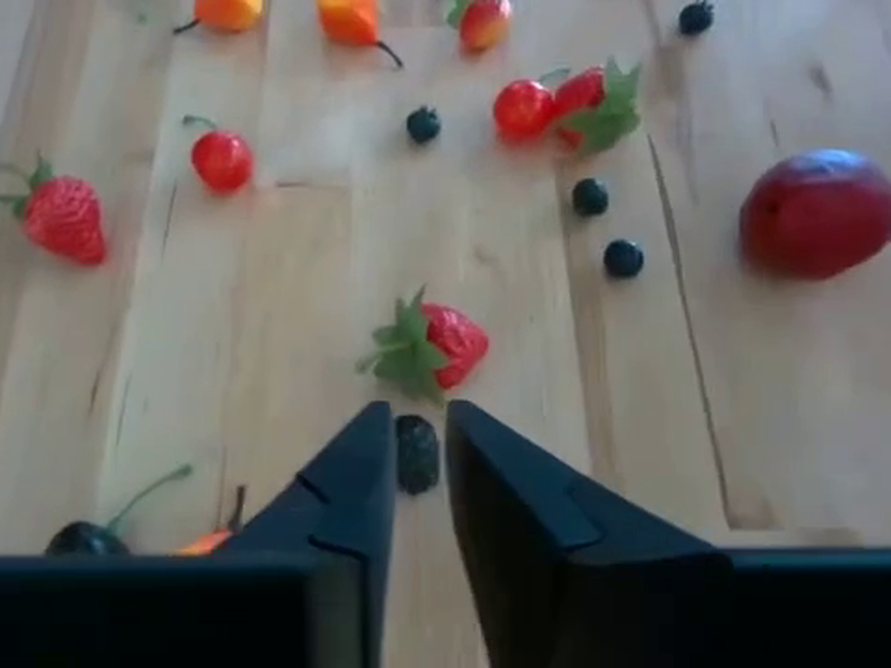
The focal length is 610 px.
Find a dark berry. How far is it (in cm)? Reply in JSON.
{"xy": [416, 433], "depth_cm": 20.8}
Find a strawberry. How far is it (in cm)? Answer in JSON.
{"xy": [56, 210], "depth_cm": 23.2}
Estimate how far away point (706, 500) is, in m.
0.208
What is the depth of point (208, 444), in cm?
22.2
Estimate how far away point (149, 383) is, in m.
0.232
